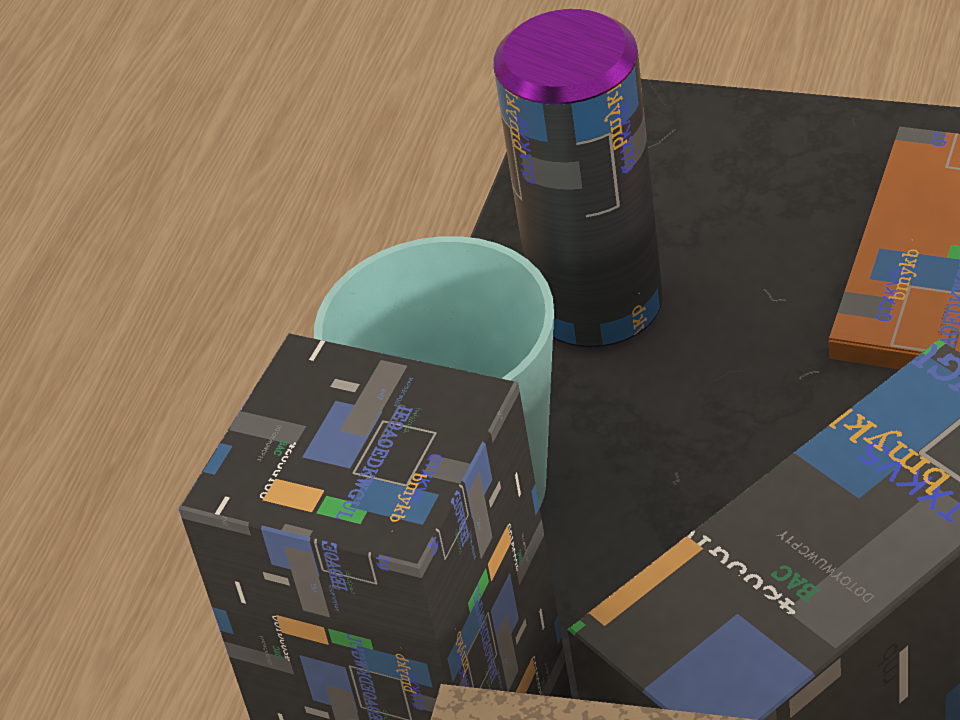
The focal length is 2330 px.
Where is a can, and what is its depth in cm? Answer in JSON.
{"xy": [582, 171], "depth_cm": 85.5}
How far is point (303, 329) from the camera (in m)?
2.196
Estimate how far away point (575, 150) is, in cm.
84.8
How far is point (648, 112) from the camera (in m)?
1.023
